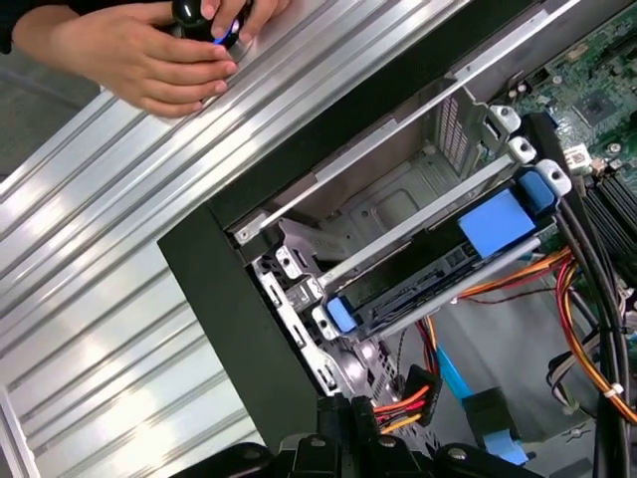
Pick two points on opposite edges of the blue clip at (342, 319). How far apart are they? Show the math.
Physical size ≈ 1.7 cm
Opposite edges: (331, 300), (350, 331)
Apparent size = √((350 − 331)² + (331 − 300)²) = 36 px
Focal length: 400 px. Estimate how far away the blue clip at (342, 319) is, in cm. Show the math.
Depth = focal length × physical size ÷ apparent size = 400 × 1.7 ÷ 36 = 18.9 cm
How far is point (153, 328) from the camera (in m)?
0.403
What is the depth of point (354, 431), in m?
0.122
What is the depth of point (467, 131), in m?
0.222
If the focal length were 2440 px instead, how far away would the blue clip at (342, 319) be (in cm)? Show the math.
Depth = focal length × physical size ÷ apparent size = 2440 × 1.7 ÷ 36 = 115.2 cm
